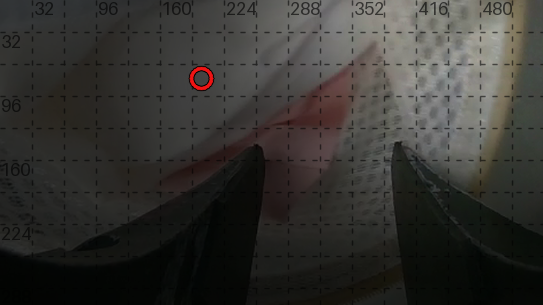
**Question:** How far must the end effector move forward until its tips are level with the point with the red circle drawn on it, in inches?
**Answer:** 1.7 in

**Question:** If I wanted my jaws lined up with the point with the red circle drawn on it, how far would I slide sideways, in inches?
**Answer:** Left 2.1 in

